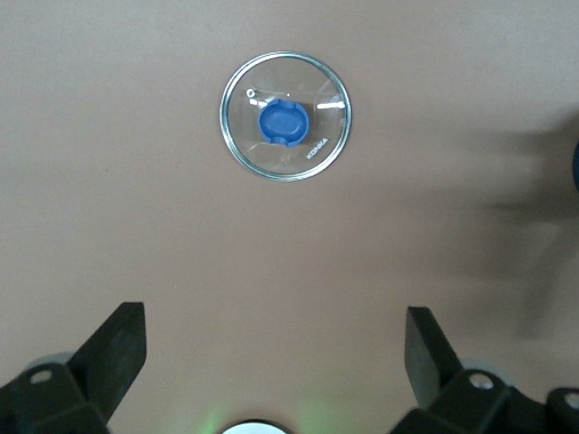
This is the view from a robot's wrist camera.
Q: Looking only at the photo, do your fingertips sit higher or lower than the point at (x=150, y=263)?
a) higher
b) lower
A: b
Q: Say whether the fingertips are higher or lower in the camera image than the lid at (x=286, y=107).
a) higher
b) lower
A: b
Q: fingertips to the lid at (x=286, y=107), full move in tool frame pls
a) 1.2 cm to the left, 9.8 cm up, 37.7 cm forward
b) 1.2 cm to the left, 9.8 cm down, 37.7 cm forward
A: a
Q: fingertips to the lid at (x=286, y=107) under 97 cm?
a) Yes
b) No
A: a
